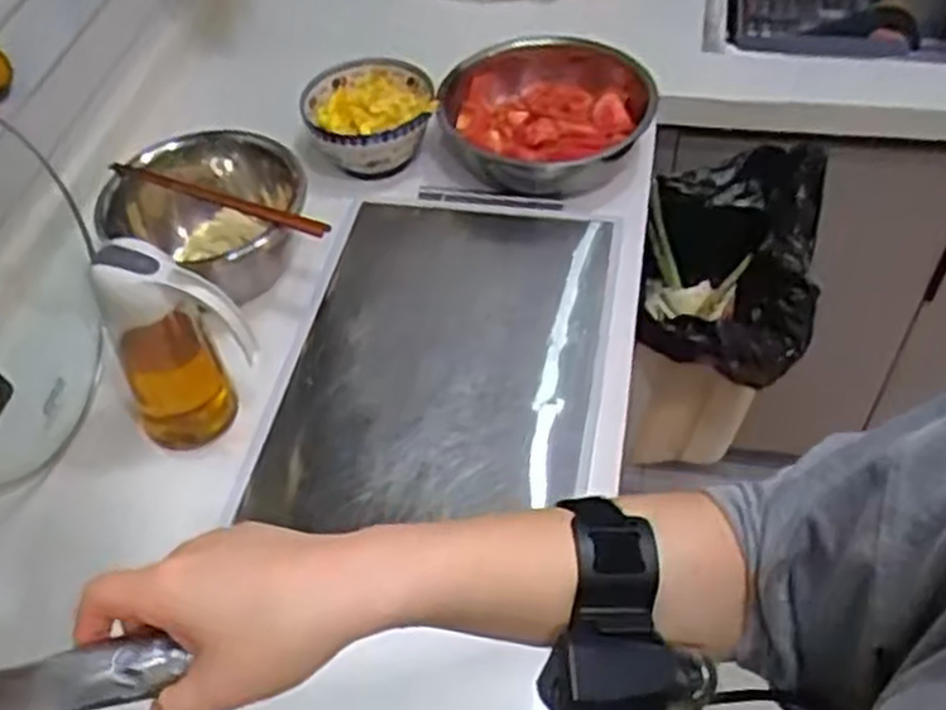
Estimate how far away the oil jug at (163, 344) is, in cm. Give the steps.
Endpoints: (126, 238), (202, 447)
Real size ≈ 17.8 cm
Apparent size = √((202 − 126)² + (447 − 238)²) = 222 px
Focal length ≈ 940 px
Distance = focal length × real size ÷ apparent size = 940 × 17.8 ÷ 222 = 75.4 cm
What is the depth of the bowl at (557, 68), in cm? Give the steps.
Endpoints: (437, 115), (656, 115)
Real size ≈ 23.0 cm
Apparent size = 656 − 437 = 219 px
Distance = focal length × real size ÷ apparent size = 940 × 23.0 ÷ 219 = 98.7 cm
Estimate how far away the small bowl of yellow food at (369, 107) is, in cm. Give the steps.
Endpoints: (299, 107), (435, 107)
Real size ≈ 14.6 cm
Apparent size = 435 − 299 = 136 px
Distance = focal length × real size ÷ apparent size = 940 × 14.6 ÷ 136 = 100.9 cm
